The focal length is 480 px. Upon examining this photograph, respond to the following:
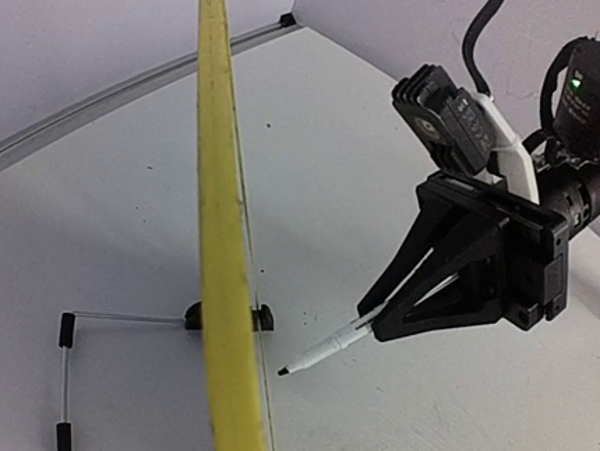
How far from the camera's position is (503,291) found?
0.805ft

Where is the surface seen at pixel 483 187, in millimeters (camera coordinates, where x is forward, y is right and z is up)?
(252, 102, 22)

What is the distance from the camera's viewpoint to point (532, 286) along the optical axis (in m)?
0.23

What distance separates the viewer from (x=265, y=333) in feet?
1.31

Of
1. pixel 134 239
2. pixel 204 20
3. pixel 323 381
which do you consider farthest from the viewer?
pixel 134 239

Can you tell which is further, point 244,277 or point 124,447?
point 124,447

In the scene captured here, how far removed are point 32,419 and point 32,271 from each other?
0.13 meters

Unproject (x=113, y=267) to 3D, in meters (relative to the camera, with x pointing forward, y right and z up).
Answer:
(0.394, -0.163, -0.036)

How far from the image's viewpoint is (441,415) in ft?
1.31

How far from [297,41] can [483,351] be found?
0.57m

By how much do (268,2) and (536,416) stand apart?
0.75m

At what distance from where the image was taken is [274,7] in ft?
2.66

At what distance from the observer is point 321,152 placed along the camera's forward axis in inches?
22.98

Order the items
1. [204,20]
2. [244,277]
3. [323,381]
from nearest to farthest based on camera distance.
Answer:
[244,277]
[204,20]
[323,381]

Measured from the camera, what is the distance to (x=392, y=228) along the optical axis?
1.757ft

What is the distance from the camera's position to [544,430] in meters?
0.42

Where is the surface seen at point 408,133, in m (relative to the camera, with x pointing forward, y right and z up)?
(0.678, 0.159, 0.135)

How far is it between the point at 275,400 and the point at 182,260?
0.497 feet

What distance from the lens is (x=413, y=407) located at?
1.299ft

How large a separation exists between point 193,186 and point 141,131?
10.0cm

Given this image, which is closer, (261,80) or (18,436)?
(18,436)

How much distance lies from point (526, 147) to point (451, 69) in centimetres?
54.8

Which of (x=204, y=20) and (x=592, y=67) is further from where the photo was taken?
(x=592, y=67)
